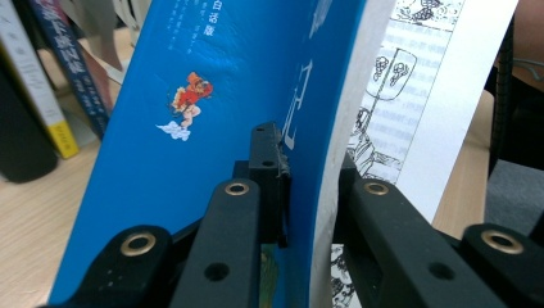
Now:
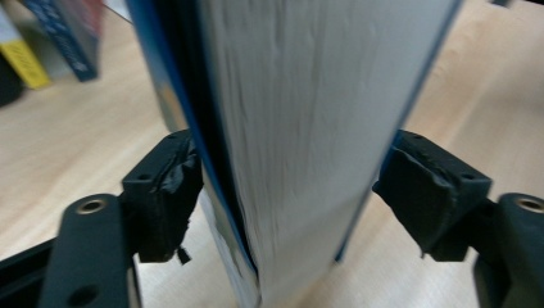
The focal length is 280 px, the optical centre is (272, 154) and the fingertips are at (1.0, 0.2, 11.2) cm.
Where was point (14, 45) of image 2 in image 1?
[59, 126]
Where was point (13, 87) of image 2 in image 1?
[52, 160]
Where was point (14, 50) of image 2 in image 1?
[58, 130]
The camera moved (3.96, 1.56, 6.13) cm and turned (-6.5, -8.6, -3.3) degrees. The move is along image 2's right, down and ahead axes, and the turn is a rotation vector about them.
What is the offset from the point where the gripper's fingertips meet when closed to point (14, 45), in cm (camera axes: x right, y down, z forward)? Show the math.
Same point in image 1: (59, 126)
Lens distortion: small
With the camera's turn undone = (59, 126) rotated by (6.5, 8.6, 3.3) degrees = (118, 87)
Disparity in x = 118 - 14 = 104 px
Pixels from centre = 118 - 272 = -154 px
Depth = (focal length × move right - pixels from centre × move ahead) / disparity = (280 × 3.96 - (-154) × 6.13) / 104 = (1108.8 - (-944.02)) / 104 = 2052.82 / 104 = 19.7 cm
Right of the camera ≈ -18.3 cm
Down from the camera ≈ -7.7 cm
Offset = (right, down, depth) - fingertips = (-18.3, -7.7, 19.7) - (1.0, 0.2, 11.2) = (-19.3, -7.9, 8.5) cm
Between the fingers? no
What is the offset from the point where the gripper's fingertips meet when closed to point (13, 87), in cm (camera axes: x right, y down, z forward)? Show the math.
Same point in image 1: (52, 160)
Lens distortion: small
With the camera's turn undone = (52, 160) rotated by (6.5, 8.6, 3.3) degrees = (113, 119)
Disparity in x = 113 - 13 = 100 px
Pixels from centre = 113 - 272 = -159 px
Depth = (focal length × move right - pixels from centre × move ahead) / disparity = (280 × 3.96 - (-159) × 6.13) / 100 = (1108.8 - (-974.67)) / 100 = 2083.47 / 100 = 20.8 cm
Right of the camera ≈ -19.4 cm
Down from the camera ≈ -5.0 cm
Offset = (right, down, depth) - fingertips = (-19.4, -5.0, 20.8) - (1.0, 0.2, 11.2) = (-20.4, -5.2, 9.6) cm
Between the fingers? no
